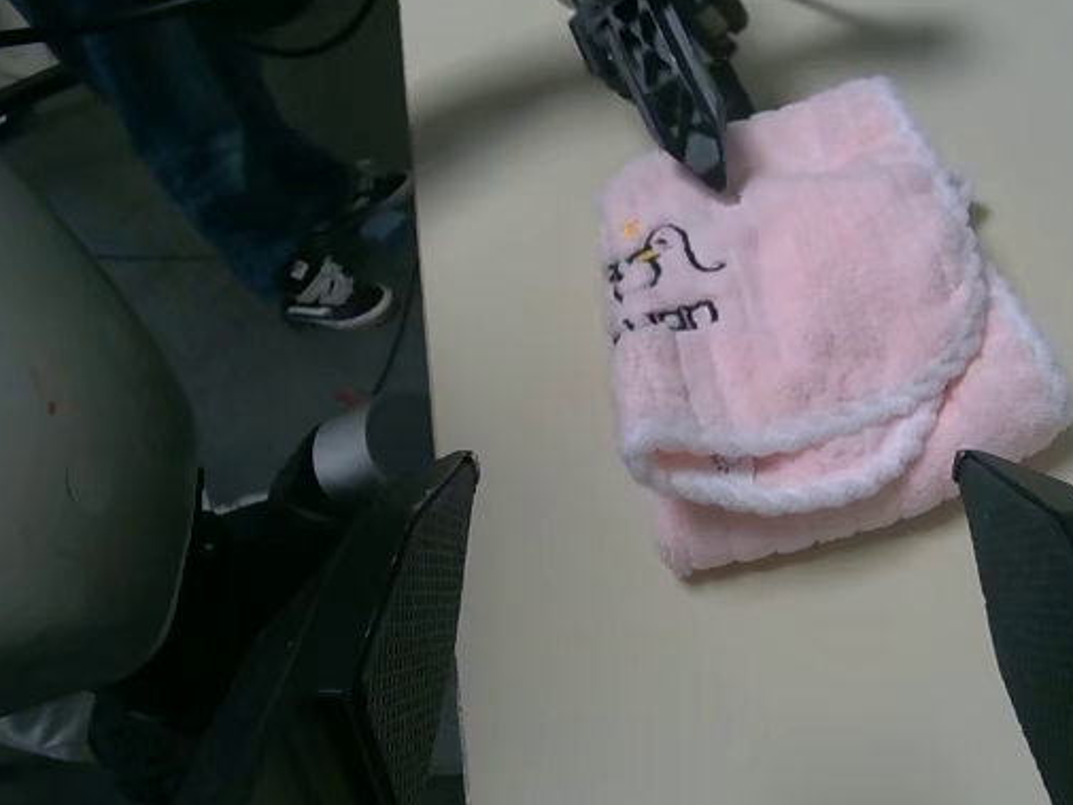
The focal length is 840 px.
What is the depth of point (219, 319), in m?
1.573
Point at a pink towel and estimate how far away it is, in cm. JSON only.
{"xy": [816, 332], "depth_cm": 27.8}
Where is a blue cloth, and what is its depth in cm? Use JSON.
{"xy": [188, 94], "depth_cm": 110.7}
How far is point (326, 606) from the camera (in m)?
0.091
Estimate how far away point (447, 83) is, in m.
0.475
